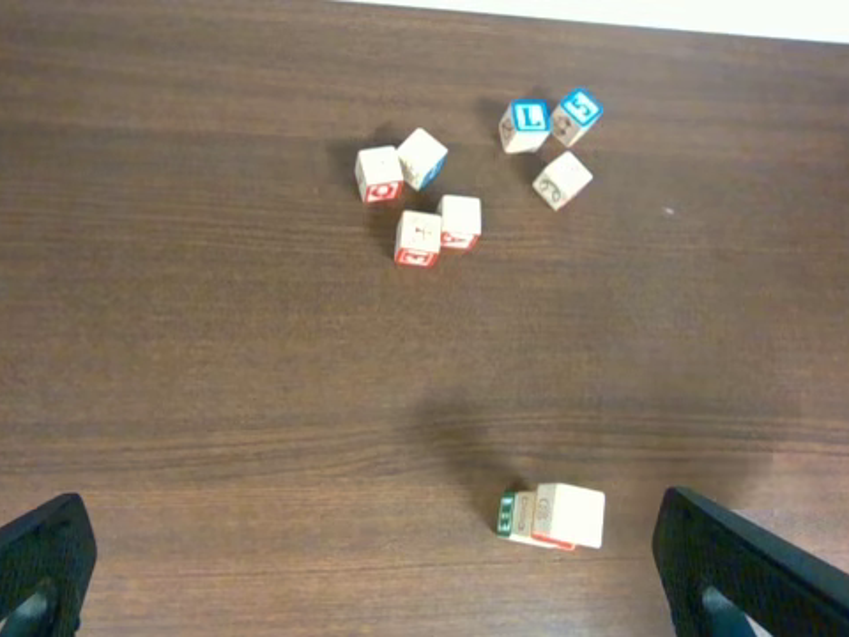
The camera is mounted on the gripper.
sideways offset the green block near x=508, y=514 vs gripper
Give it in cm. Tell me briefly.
From here, 9.1 centimetres right.

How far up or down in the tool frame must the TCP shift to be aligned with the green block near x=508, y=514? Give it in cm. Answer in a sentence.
It's 22.6 centimetres down in the gripper's frame.

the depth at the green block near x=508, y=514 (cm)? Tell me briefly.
About 40.0 centimetres.

